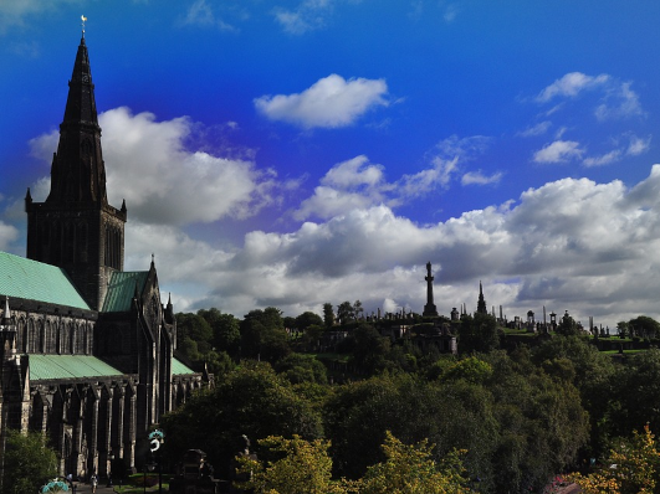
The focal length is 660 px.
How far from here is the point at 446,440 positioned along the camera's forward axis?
113 feet

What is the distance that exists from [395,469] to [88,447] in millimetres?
39304

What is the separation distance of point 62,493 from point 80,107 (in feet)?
156

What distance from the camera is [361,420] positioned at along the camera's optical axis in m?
37.1

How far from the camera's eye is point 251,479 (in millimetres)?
25189

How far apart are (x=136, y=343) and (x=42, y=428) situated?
22595mm

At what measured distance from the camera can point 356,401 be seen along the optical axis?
46.1 m

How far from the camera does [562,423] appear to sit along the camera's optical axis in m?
47.6

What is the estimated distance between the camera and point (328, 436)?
43845 millimetres

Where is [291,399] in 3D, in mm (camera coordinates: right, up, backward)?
(-2340, -9240, -40103)

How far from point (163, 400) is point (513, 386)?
1441 inches

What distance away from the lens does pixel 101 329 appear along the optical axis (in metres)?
67.0

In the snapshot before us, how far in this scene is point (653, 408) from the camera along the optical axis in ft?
181

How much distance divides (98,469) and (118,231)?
29.2m

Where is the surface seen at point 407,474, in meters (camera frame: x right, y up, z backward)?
(2.29, -6.77, -19.65)

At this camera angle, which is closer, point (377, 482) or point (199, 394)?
point (377, 482)

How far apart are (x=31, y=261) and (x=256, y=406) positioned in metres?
31.8

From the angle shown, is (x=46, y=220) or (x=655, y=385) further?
(x=46, y=220)

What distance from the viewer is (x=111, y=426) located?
56.9 metres

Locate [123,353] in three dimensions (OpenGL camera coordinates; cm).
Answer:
(-2073, -1068, -6623)

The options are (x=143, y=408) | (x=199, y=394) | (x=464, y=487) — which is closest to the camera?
(x=464, y=487)

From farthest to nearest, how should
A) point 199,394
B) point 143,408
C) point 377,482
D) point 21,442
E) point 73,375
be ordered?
point 143,408, point 73,375, point 199,394, point 21,442, point 377,482

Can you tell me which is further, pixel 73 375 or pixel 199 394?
pixel 73 375
